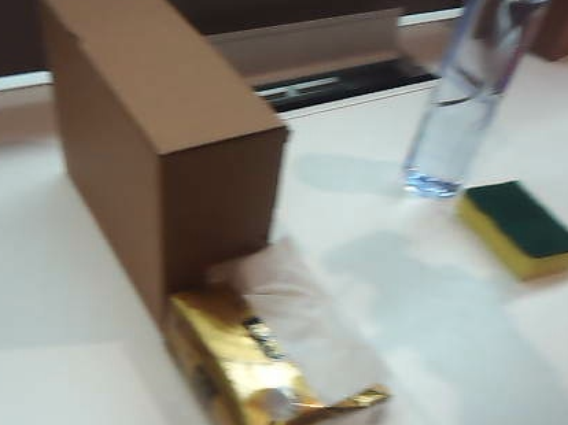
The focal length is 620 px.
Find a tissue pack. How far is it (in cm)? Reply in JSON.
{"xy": [272, 421], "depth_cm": 37.9}
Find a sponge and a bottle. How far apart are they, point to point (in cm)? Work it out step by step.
Sponge: at (537, 247), depth ≈ 56.8 cm
Bottle: at (506, 3), depth ≈ 50.7 cm
Gap across the image ≈ 20.1 cm
Depth gap = 56.8 - 50.7 = 6.1 cm
Total distance = sqrt(gap across the image^2 + depth gap^2) = sqrt(20.1^2 + 6.1^2) = 21.0 cm
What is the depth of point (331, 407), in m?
0.388
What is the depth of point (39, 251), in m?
0.542
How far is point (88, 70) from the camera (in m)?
0.436
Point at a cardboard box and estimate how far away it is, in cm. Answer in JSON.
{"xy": [174, 147], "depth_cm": 36.6}
